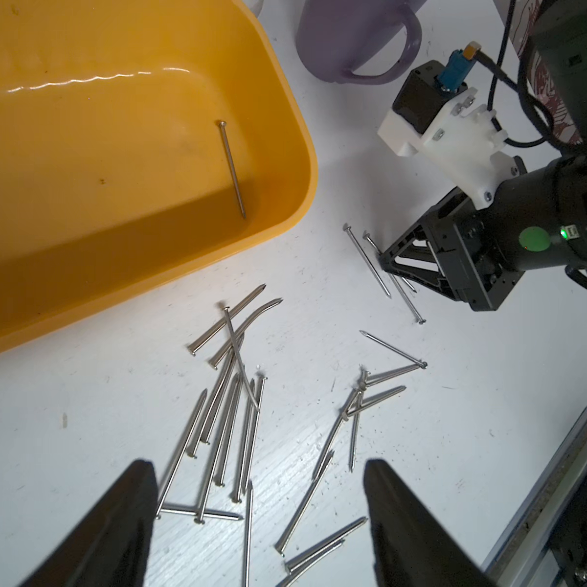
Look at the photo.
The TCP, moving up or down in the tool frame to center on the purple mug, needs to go 14.1 cm up.
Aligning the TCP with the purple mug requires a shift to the right.
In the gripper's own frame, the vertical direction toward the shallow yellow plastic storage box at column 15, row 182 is up.
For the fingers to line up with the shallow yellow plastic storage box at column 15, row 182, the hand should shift 15.1 cm to the left.
